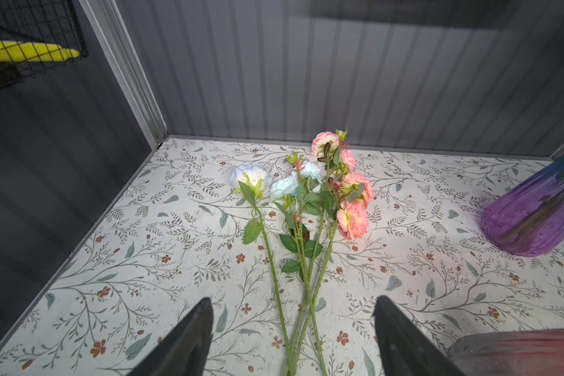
Measure how far the stem at <285, 337> is from the gripper's fingertips.
24.2 centimeters in a straight line.

